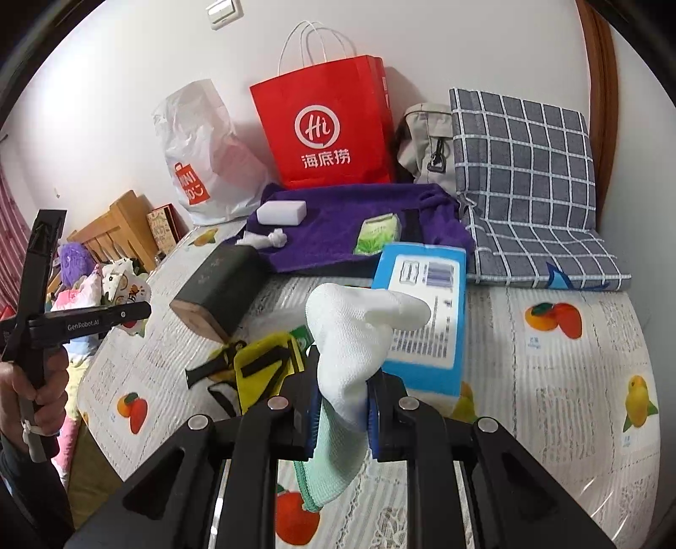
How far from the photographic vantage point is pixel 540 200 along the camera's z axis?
0.305 m

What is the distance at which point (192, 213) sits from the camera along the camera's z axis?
551 millimetres

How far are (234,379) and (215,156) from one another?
1.322 feet

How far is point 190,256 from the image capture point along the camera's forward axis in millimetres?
473

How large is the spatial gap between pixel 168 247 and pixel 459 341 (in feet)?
3.409

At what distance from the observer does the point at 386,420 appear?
70mm

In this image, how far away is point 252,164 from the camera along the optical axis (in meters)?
0.478

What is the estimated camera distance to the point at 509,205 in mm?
324

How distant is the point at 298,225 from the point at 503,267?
1.104ft

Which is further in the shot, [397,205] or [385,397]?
[397,205]

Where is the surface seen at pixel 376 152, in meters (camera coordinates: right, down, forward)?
(0.057, -0.237, 0.411)

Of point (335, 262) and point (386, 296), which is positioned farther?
point (335, 262)

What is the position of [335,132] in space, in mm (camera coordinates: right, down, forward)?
(-16, -272, 400)

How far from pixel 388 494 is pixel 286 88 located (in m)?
0.569

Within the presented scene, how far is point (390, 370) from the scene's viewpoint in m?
0.178

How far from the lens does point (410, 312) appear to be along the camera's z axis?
0.377ft

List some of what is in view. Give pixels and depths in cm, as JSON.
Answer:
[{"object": "white sock", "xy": [351, 334], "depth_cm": 9.7}]
